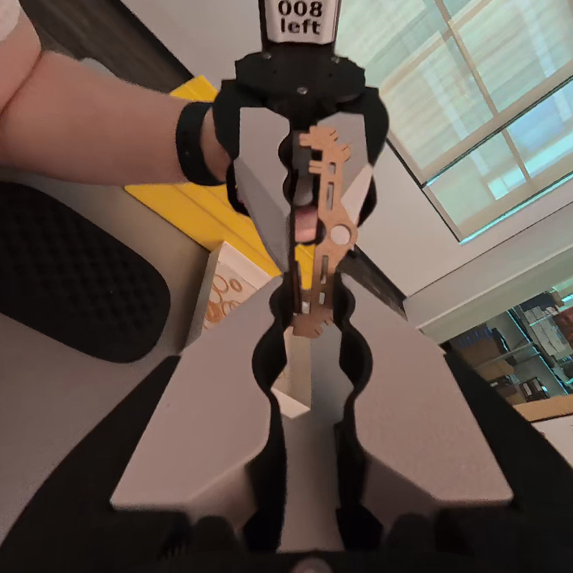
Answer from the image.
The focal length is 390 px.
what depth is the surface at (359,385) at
The surface at (359,385) sits about 9.7 cm away.
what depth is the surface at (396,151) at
The surface at (396,151) sits about 297.4 cm away.
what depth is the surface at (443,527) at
The surface at (443,527) sits about 5.8 cm away.
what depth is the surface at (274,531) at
The surface at (274,531) sits about 37.5 cm away.
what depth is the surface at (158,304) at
The surface at (158,304) sits about 41.2 cm away.
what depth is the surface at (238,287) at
The surface at (238,287) sits about 56.3 cm away.
